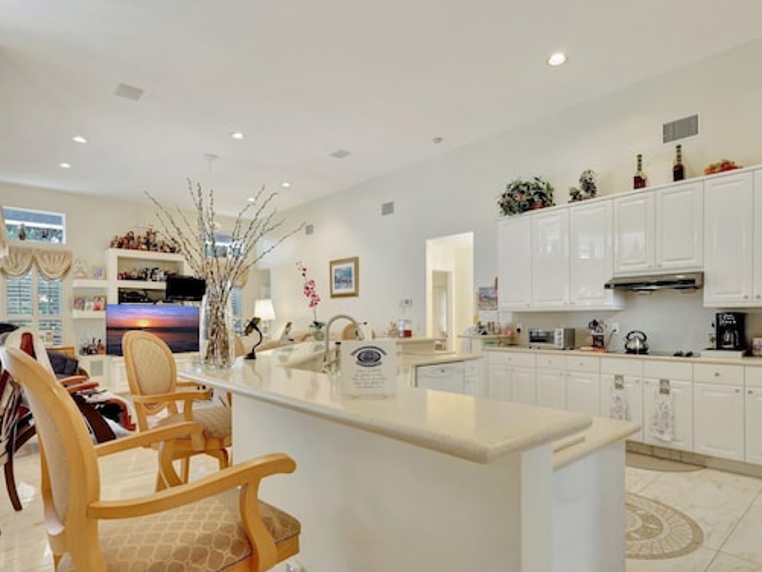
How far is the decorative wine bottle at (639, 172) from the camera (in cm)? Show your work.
Edges: (639, 153), (639, 189)
Real size ≈ 34.0 cm
Apparent size = 189 − 153 = 36 px
Focal length ≈ 450 px
Distance = focal length × real size / apparent size = 450 × 34.0 / 36 = 425.0 cm
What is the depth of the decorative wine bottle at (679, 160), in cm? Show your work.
Edges: (678, 143), (678, 181)
Real size ≈ 33.9 cm
Apparent size = 181 − 143 = 38 px
Distance = focal length × real size / apparent size = 450 × 33.9 / 38 = 401.4 cm
